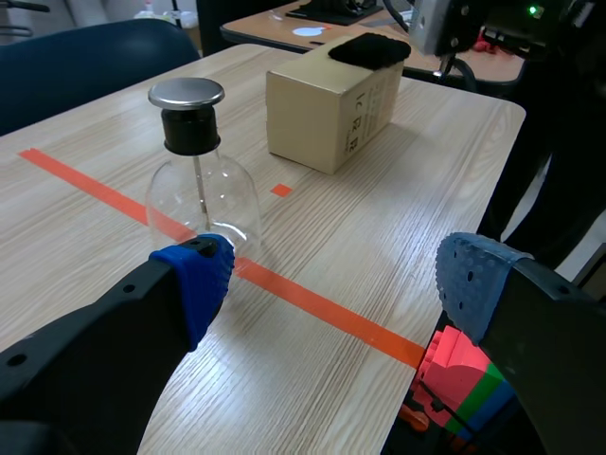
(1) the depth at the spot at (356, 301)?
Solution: Its depth is about 12.3 inches.
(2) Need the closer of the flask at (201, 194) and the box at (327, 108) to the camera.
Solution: The flask is closer.
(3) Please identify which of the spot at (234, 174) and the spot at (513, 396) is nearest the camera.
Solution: That would be the spot at (513, 396).
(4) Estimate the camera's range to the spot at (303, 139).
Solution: It's about 17.4 inches away.
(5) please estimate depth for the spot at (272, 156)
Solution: Estimated at 18.7 inches.
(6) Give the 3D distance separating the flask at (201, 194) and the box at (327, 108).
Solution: That's roughly 7.4 inches.
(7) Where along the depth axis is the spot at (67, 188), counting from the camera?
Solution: 16.5 inches or so.
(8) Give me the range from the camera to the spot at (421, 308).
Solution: The spot at (421, 308) sits about 12.2 inches away.
